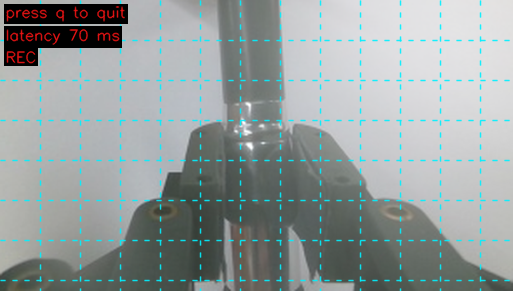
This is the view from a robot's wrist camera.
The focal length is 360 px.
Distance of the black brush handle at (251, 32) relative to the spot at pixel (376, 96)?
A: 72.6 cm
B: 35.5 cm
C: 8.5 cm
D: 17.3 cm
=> D
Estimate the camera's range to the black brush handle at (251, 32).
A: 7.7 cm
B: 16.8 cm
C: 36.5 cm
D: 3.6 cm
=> A
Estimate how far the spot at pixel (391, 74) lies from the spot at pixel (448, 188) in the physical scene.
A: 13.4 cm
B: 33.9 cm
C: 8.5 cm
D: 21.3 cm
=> C
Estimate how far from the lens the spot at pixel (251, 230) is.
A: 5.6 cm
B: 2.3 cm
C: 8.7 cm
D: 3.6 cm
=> C
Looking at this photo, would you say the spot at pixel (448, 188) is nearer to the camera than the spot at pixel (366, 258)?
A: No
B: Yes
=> A
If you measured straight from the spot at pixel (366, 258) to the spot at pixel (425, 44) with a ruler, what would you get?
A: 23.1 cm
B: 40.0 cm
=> A
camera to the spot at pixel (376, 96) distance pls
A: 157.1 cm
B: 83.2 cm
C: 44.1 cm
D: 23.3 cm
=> D
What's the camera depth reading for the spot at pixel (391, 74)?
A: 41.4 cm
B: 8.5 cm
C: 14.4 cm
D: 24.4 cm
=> D
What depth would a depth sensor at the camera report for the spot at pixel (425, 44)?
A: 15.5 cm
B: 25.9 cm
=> B
